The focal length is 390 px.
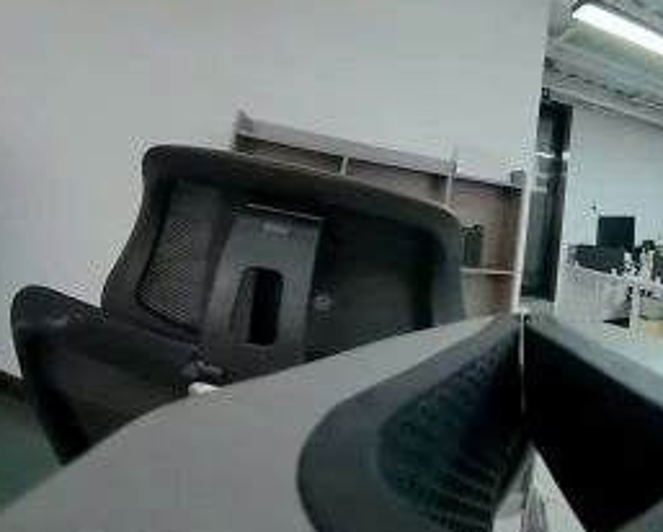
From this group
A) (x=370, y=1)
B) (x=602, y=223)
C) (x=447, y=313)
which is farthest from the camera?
(x=602, y=223)

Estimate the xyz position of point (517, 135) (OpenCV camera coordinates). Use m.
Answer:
(0.619, -0.433, 1.191)

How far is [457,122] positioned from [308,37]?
0.56 m

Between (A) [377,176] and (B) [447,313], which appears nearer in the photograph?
(B) [447,313]

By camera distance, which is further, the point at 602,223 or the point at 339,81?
the point at 602,223

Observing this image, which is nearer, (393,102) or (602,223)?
(393,102)

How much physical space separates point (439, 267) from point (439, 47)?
109.9 cm

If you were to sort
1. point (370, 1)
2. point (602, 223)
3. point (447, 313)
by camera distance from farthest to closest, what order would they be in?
point (602, 223) → point (370, 1) → point (447, 313)

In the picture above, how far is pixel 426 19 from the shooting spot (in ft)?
3.69

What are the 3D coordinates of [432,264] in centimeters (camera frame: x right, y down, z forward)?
(8.7, 0.1, 35.1)

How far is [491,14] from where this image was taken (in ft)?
3.67

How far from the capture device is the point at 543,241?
4.04 m

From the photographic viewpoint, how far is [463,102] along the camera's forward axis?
1172mm

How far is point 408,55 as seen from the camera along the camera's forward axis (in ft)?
3.76

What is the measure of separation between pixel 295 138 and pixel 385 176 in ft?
0.94

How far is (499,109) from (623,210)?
3888 mm

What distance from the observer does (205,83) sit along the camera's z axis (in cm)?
116.6

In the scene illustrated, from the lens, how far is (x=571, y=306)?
12.922 ft

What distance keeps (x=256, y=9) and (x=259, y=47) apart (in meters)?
0.13

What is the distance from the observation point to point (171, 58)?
3.787ft

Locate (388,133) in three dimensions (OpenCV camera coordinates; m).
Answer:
(0.159, -0.407, 1.188)

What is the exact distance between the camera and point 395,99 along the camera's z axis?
1171 mm

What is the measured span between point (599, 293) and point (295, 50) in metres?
4.27
